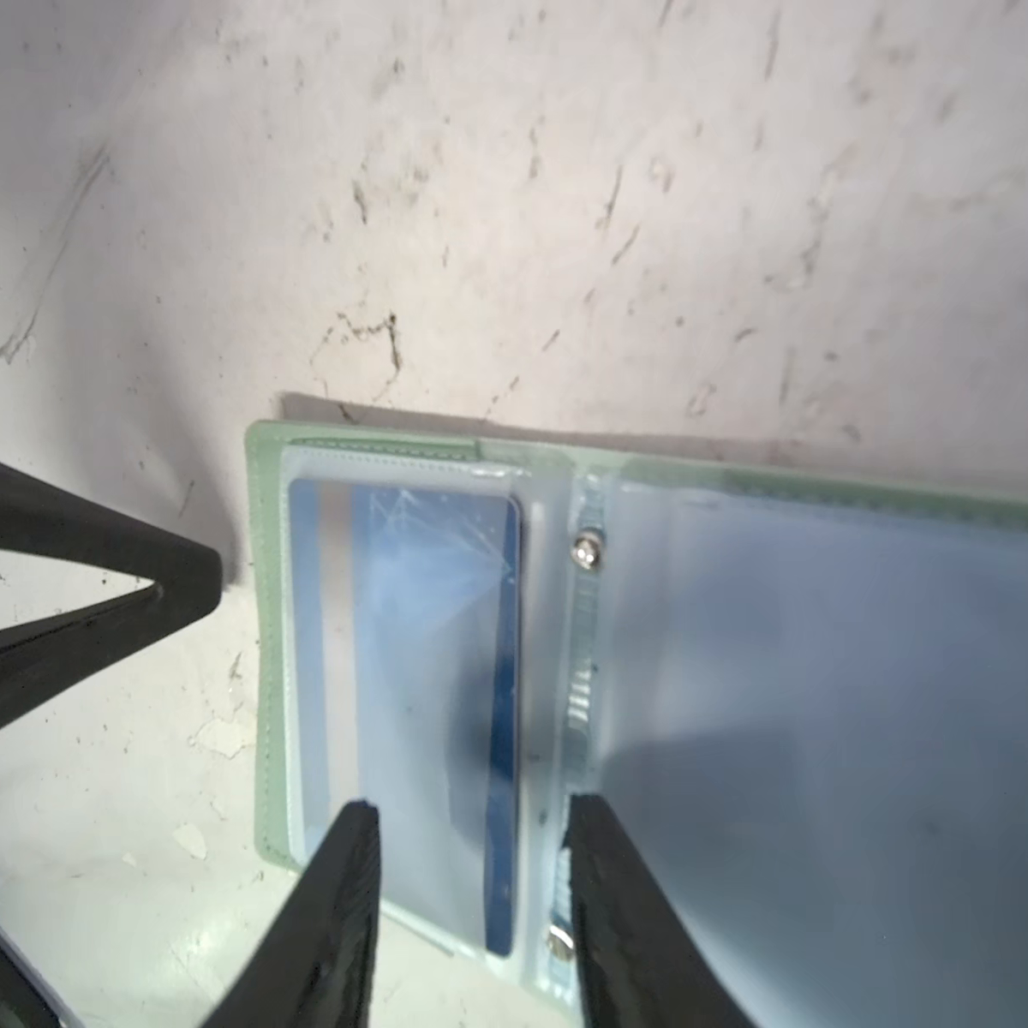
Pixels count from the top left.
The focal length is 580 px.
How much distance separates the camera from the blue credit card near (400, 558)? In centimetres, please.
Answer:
Roughly 12.2 cm from the viewpoint.
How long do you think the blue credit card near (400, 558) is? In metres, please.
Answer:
I make the blue credit card near (400, 558) about 0.092 m.
